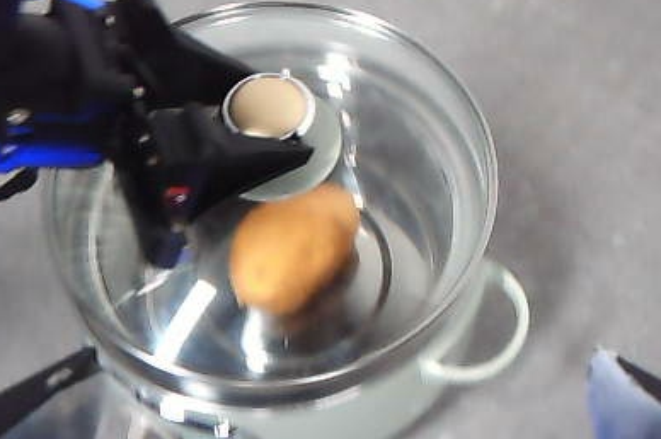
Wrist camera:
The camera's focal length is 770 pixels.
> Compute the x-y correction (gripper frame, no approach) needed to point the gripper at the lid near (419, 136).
In the tool frame, pointing the fingers straight at the lid near (419, 136) calls for a shift of 4.5 centimeters to the right and 4.9 centimeters down.
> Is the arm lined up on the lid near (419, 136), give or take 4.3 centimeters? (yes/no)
No.
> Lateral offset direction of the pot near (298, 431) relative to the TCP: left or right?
The side of the gripper that the pot near (298, 431) is on is the left.
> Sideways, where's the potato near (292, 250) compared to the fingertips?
The lateral shift required before the jaws line up with the potato near (292, 250) is 3.2 centimeters to the left.
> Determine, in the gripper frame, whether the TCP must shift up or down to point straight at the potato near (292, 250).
For pointing at the potato near (292, 250), the required vertical shift in the gripper's frame is down.
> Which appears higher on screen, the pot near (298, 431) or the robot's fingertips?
In the frame, the robot's fingertips appear higher than the pot near (298, 431).
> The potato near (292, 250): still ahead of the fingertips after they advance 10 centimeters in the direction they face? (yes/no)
Yes.
